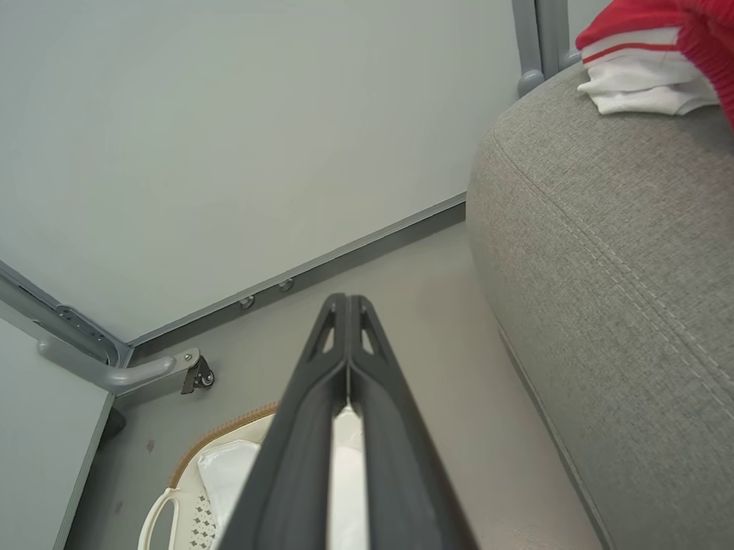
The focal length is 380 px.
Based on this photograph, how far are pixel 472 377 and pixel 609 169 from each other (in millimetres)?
369

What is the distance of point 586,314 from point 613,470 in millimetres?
91

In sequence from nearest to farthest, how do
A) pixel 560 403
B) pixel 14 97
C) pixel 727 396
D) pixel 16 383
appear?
1. pixel 727 396
2. pixel 560 403
3. pixel 14 97
4. pixel 16 383

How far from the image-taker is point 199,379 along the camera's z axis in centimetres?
70.8

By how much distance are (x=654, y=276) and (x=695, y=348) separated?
0.039 meters

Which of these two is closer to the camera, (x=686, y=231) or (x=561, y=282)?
(x=686, y=231)

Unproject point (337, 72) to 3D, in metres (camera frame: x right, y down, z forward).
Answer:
(-0.042, -0.293, 0.535)

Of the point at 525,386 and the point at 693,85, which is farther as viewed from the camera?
the point at 525,386

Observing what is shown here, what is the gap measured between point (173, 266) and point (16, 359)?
29.6 cm

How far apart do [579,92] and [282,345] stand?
2.019 feet

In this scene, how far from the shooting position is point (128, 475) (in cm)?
66.7

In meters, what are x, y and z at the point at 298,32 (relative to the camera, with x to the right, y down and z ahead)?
(-0.092, -0.327, 0.493)

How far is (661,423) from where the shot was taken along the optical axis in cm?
18.2

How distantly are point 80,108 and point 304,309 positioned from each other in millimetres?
506

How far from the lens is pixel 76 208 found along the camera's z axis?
0.591m

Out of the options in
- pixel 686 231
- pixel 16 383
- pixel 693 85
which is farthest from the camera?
pixel 16 383

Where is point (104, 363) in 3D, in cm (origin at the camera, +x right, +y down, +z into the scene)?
(-57.6, 19.7, 77.0)

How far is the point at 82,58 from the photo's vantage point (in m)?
0.457

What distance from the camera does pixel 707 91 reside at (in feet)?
0.717

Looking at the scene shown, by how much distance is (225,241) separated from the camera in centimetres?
68.6

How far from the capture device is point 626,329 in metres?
0.202

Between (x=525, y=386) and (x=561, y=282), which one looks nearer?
(x=561, y=282)

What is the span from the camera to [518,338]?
34.6 cm
